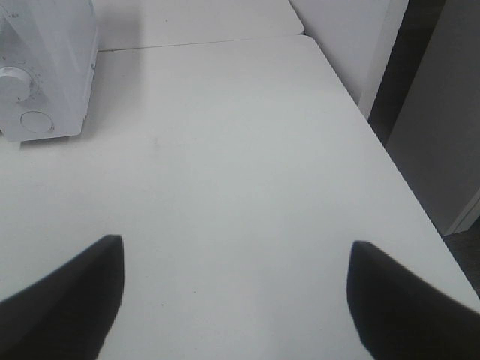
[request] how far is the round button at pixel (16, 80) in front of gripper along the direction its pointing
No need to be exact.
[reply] Roughly 33 centimeters.
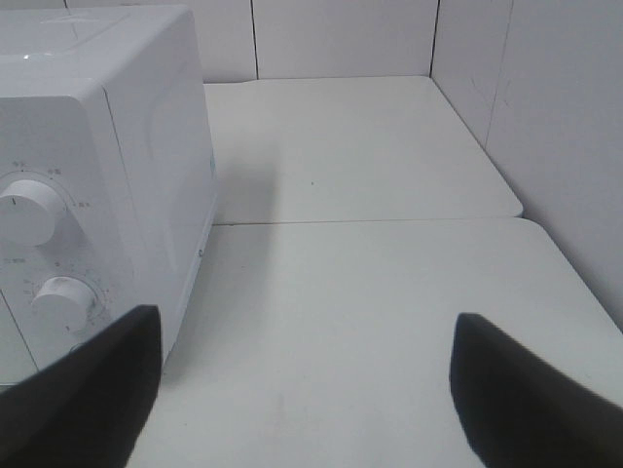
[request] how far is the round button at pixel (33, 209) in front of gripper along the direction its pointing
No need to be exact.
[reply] Roughly 17 centimeters.
